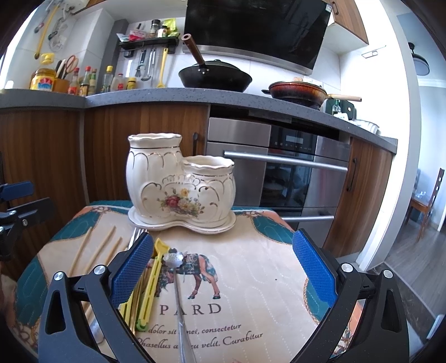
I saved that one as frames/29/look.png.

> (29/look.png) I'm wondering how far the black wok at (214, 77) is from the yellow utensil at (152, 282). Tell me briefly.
~72.9 cm
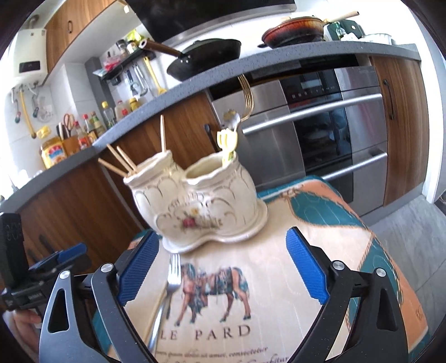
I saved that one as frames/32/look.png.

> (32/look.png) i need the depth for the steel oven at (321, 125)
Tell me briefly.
Around 43.7 cm.
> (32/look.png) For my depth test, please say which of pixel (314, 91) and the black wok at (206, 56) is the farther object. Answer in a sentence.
The black wok at (206, 56) is further.
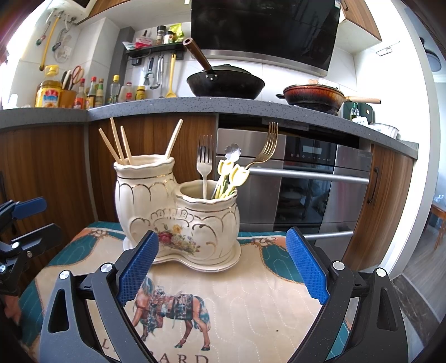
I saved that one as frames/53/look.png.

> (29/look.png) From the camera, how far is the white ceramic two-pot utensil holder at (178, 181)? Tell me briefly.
Depth: 23.5 cm.
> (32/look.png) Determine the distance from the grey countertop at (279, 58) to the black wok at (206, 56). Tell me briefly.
32.4 cm or so.
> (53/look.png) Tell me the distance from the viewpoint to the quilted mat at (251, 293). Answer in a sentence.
The depth is 18.8 cm.
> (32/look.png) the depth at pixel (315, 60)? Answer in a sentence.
The camera is 39.9 cm from pixel (315, 60).
